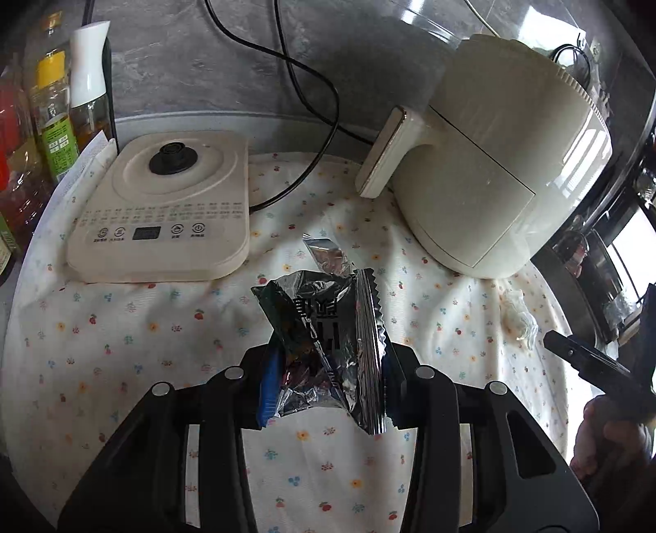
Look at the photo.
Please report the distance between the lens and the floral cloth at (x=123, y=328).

0.131 m

